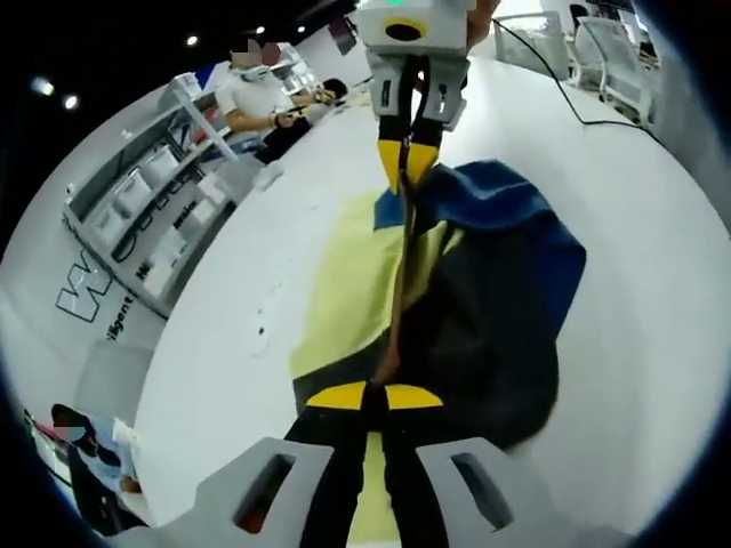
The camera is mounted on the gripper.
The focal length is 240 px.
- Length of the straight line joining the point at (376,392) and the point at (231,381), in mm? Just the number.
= 224
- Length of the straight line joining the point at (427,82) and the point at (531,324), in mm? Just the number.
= 194
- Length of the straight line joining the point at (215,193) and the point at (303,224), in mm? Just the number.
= 2021
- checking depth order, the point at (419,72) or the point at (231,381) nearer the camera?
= point at (419,72)
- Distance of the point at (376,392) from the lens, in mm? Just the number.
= 105
